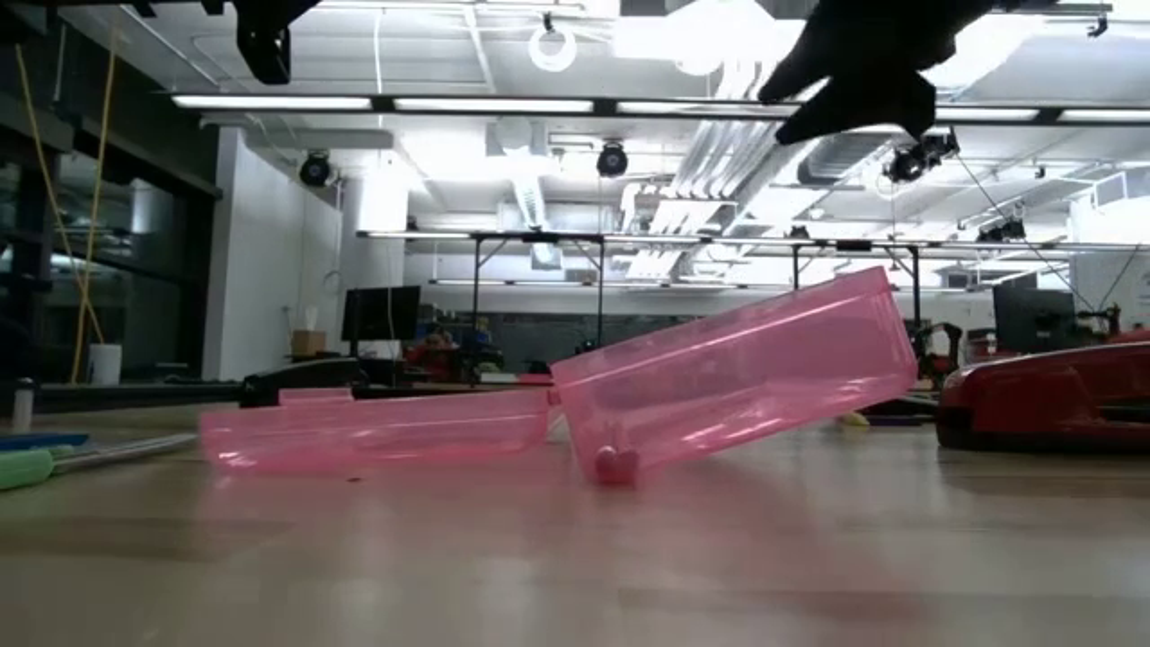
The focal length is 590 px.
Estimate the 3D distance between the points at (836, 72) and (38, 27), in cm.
49.3
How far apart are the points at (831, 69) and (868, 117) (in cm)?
6.8
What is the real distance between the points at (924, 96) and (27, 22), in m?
0.576
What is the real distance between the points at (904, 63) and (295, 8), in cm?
41.0
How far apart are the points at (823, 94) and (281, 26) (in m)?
0.379
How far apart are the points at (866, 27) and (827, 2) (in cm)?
3.1
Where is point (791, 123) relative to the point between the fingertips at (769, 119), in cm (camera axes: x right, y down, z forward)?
1.9, -0.3, 1.5
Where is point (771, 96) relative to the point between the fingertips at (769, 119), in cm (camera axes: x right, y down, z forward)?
-0.7, -0.5, -2.5
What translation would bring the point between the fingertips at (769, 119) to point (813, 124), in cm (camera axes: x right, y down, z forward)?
3.1, 0.1, 0.8
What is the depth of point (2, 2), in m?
0.346
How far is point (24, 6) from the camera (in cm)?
35.9
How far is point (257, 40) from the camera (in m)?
0.451
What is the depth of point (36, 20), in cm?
36.9
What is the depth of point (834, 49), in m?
0.327
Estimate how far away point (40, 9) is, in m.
0.374
